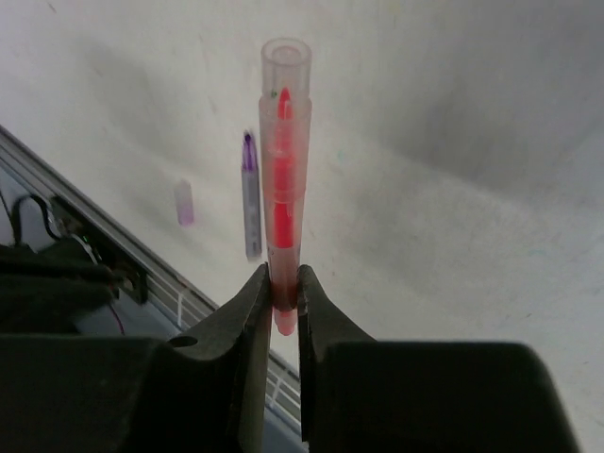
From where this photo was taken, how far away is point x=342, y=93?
Around 200 millimetres.
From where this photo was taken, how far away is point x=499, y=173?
Around 172 millimetres.
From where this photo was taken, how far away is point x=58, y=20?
Around 322 millimetres.
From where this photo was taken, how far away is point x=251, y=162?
Around 258 millimetres.
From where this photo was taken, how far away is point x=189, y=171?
Around 310 millimetres.
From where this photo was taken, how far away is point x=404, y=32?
Around 169 millimetres.
